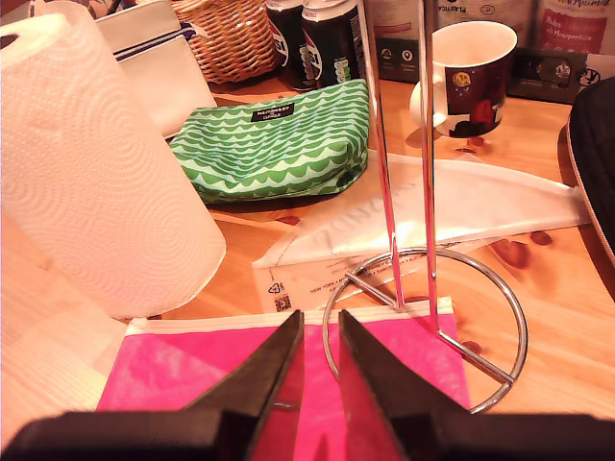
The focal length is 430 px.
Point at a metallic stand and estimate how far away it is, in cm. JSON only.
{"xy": [504, 378], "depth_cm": 26.2}
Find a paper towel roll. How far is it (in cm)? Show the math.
Location: (97, 187)
Edges: (9, 216), (154, 128)
Size in the image = √((154 - 9)² + (216 - 128)²) = 170 px
Real size ≈ 10.7 cm
Distance from the camera = focal length · real size / size in the image = 430 · 10.7 / 170 = 27.1 cm
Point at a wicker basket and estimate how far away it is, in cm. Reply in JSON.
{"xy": [237, 48], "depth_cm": 55.3}
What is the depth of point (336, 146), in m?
0.375
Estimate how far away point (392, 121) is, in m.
0.472
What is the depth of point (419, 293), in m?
0.321
